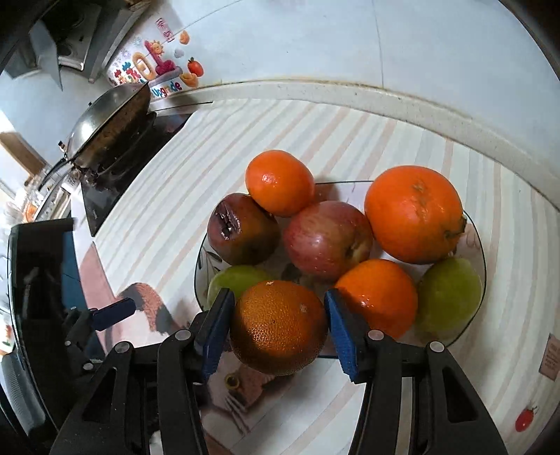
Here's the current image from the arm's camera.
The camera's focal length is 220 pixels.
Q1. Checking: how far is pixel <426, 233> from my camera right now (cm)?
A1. 11.0 cm or so.

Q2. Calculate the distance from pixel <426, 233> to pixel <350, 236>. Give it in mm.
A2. Roughly 51 mm.

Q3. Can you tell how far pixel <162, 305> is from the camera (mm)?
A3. Around 229 mm.

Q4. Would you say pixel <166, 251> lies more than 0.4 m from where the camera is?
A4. No

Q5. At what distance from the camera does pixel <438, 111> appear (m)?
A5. It's roughly 0.198 m from the lens.

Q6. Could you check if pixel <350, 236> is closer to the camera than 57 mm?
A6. No

